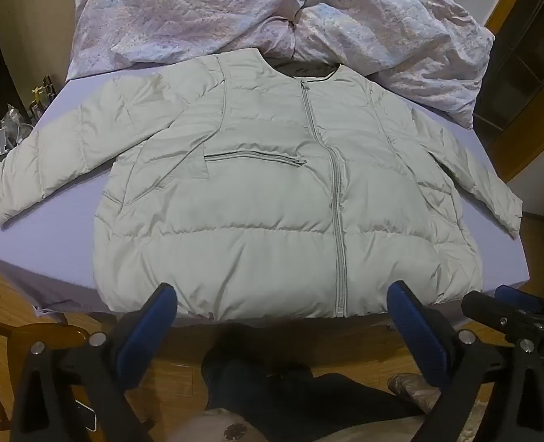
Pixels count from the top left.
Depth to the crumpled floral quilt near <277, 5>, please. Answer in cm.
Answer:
39.8 centimeters.
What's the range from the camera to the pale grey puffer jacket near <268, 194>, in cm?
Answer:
27.7 centimeters.
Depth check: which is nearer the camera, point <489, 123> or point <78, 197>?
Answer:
Point <78, 197>.
